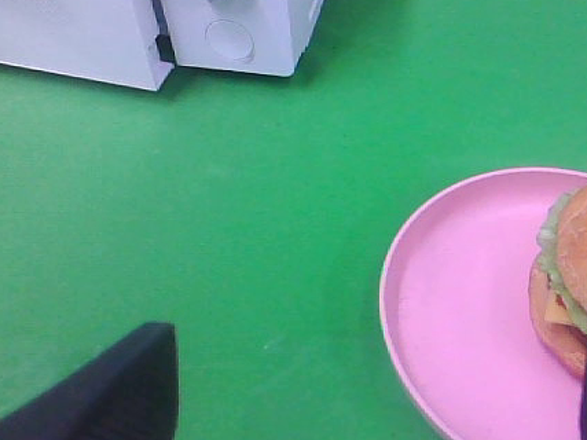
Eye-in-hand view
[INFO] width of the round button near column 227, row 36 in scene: 3 cm
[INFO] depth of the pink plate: 38 cm
